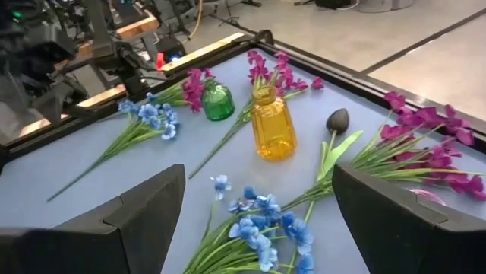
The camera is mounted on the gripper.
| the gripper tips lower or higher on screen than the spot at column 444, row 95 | lower |
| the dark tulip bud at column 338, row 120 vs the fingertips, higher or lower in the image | higher |
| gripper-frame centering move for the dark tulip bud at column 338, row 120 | 14.0 cm right; 6.0 cm down |
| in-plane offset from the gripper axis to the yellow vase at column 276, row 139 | 3.9 cm right; 7.9 cm down |
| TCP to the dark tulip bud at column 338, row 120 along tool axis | 27.3 cm |
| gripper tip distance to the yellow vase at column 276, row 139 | 25.6 cm |
